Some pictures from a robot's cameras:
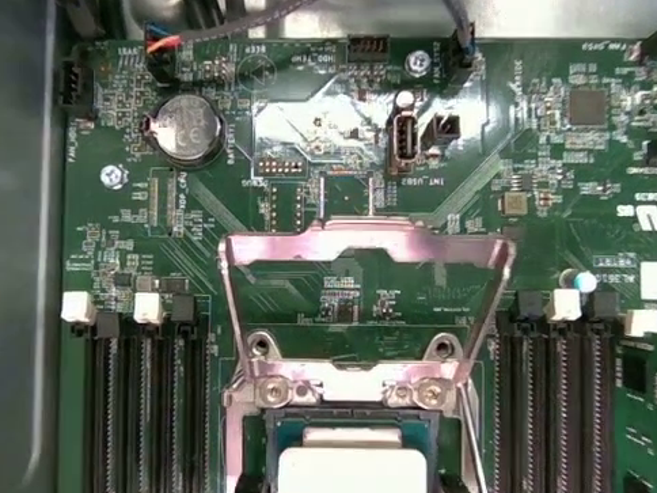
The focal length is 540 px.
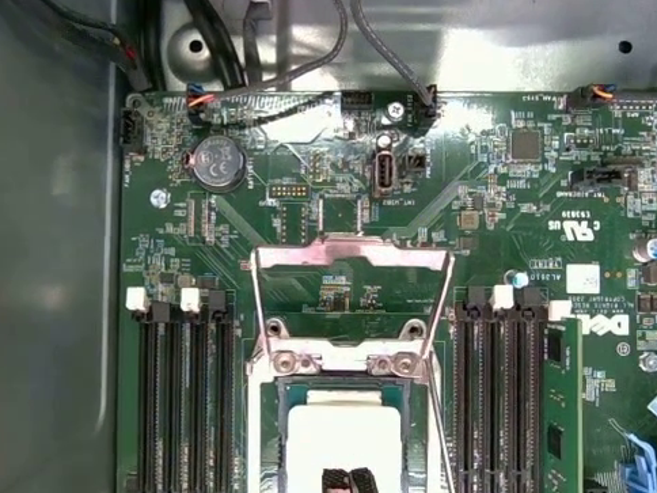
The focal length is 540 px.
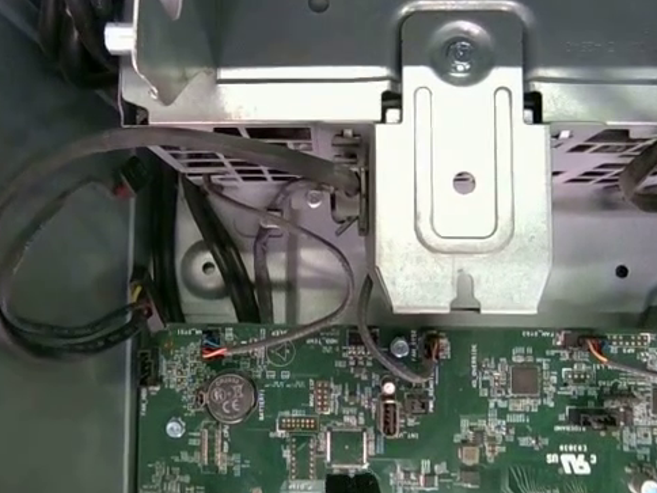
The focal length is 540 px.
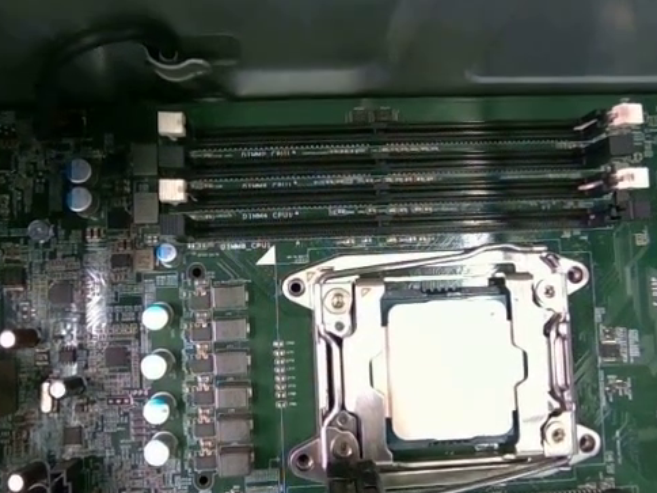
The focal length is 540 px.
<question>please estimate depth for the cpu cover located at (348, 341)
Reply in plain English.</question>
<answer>The cpu cover located at (348, 341) has a depth from the camera of 16.9cm.</answer>
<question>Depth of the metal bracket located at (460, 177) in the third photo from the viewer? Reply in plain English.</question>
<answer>The distance from the camera to the metal bracket located at (460, 177) in the third photo is 15.0cm.</answer>
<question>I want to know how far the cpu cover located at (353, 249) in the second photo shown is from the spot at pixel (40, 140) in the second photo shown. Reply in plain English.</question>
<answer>Straight-line distance, the cpu cover located at (353, 249) in the second photo shown to the spot at pixel (40, 140) in the second photo shown: 10.0cm.</answer>
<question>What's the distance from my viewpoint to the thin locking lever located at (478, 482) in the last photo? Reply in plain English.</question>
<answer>The distance from the camera to the thin locking lever located at (478, 482) in the last photo comes out to 17.1cm.</answer>
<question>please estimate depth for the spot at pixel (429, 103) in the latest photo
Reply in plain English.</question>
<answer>The range from the camera to the spot at pixel (429, 103) in the latest photo is 18.4cm.</answer>
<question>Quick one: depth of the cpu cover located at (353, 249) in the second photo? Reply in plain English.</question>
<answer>The estimated depth of the cpu cover located at (353, 249) in the second photo from the camera is 15.5cm.</answer>
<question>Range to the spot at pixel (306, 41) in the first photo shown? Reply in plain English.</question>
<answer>The distance from the camera to the spot at pixel (306, 41) in the first photo shown is 17.0cm.</answer>
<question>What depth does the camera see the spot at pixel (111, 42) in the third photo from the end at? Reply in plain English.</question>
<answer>The depth of the spot at pixel (111, 42) in the third photo from the end is 17.9cm.</answer>
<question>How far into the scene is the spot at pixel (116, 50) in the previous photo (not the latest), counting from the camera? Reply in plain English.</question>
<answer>From the lens, the spot at pixel (116, 50) in the previous photo (not the latest) is about 9.5cm away.</answer>
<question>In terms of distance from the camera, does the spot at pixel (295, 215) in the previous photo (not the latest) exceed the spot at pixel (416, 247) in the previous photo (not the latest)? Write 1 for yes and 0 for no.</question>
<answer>1</answer>
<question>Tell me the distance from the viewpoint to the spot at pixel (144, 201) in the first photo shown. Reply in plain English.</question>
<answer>Relative to the camera, the spot at pixel (144, 201) in the first photo shown sits at a depth of 16.6cm.</answer>
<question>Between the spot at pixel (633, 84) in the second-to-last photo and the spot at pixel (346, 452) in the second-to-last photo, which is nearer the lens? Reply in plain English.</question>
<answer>Between the spot at pixel (346, 452) in the second-to-last photo and the spot at pixel (633, 84) in the second-to-last photo, the one more in the foreground is the spot at pixel (633, 84) in the second-to-last photo.</answer>
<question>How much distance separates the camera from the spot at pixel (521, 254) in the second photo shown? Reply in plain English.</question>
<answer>From where the picture was taken, the spot at pixel (521, 254) in the second photo shown is about 21.5cm away.</answer>
